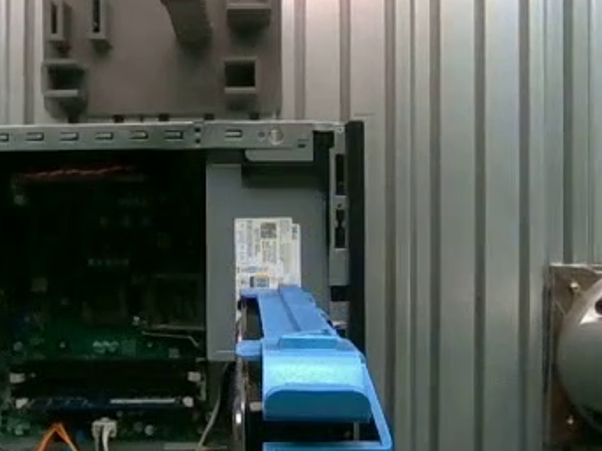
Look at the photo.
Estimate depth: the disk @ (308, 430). 11.3cm
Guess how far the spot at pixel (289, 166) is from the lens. 45.5cm
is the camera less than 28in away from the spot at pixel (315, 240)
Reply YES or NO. YES
